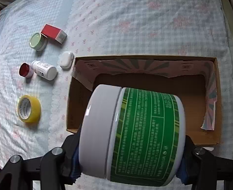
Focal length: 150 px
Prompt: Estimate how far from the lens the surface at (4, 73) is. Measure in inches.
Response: 22.0

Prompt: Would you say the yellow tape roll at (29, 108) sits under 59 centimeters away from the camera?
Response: Yes.

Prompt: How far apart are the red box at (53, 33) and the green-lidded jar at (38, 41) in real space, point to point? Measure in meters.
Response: 0.079

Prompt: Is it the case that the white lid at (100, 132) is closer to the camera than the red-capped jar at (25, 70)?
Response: Yes.

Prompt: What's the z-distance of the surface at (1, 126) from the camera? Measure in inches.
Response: 20.1

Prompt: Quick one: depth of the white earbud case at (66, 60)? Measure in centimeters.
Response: 44.4

